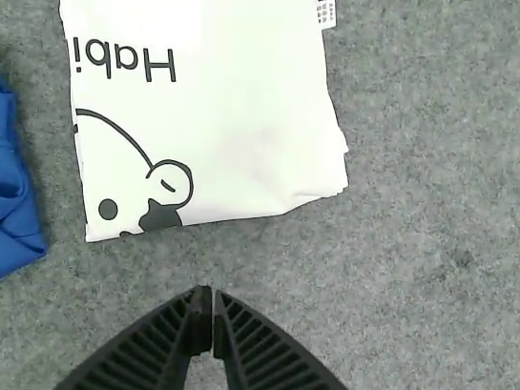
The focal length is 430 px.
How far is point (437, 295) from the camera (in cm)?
27.8
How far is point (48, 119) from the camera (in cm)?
23.7
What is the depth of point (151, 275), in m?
0.243
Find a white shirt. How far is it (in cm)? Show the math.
Pixel: (203, 114)
Opposite edges: (73, 121), (328, 91)
Size in pixels = sqrt((328 - 73)**2 + (121 - 91)**2) = 257 px
True size ~ 13.9 cm
Depth = focal length * true size / size in pixels = 430 * 13.9 / 257 = 23.3 cm
